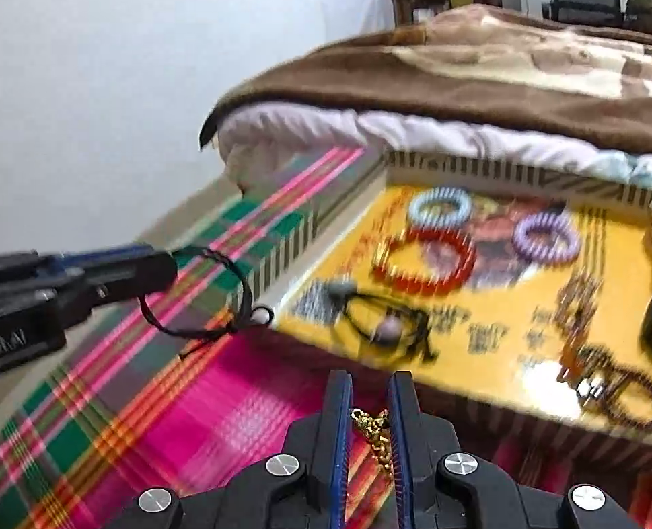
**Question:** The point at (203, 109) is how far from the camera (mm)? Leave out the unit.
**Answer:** 1444

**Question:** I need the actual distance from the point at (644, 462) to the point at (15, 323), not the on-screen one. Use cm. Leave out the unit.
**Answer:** 24.8

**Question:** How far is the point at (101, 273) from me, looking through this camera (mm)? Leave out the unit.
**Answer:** 146

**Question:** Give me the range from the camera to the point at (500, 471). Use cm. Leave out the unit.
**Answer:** 7.0

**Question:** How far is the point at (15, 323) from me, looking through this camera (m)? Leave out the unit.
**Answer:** 0.094

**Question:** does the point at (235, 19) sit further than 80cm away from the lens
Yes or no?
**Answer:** Yes.

